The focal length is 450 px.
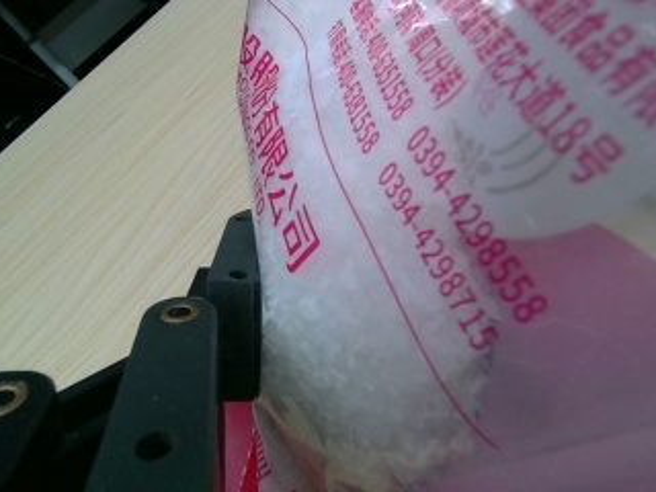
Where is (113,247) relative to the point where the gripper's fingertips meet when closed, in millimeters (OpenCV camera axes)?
(-135, -1, 153)

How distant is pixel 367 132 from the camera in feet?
0.227

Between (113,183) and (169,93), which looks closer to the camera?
(113,183)

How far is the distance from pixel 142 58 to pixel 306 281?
1.304ft

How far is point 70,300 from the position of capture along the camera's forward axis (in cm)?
25.4

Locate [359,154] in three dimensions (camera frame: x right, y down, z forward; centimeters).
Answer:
(0.5, -1.4, 6.9)

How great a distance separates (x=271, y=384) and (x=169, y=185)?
227 mm

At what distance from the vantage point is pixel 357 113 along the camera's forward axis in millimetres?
71

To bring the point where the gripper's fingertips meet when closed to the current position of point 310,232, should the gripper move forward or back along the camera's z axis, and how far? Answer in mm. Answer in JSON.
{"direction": "back", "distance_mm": 39}

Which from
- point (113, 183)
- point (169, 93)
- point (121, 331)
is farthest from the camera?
point (169, 93)

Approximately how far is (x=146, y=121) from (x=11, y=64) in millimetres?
1415

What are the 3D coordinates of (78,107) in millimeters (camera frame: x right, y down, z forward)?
(-224, -125, 386)

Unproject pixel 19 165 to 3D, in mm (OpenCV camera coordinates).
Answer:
(-270, -71, 372)

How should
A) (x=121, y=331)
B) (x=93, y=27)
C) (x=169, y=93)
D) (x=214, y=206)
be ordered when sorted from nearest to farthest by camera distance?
1. (x=121, y=331)
2. (x=214, y=206)
3. (x=169, y=93)
4. (x=93, y=27)

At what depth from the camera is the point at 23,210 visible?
32.9 centimetres

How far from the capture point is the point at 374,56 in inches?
2.81

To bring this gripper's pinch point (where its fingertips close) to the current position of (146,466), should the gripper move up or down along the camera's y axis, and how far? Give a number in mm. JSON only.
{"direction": "down", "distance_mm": 21}

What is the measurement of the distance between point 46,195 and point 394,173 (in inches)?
13.61

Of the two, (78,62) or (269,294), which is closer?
(269,294)

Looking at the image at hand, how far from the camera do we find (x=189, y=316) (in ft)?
0.229

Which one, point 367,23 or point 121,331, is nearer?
point 367,23

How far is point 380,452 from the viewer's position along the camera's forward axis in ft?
0.218

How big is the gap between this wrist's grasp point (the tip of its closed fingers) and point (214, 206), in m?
0.156

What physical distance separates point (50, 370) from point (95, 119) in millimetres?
221

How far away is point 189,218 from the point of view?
0.828 feet

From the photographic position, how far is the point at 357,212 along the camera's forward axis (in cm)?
6.8

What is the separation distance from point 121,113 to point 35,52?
51.54 inches
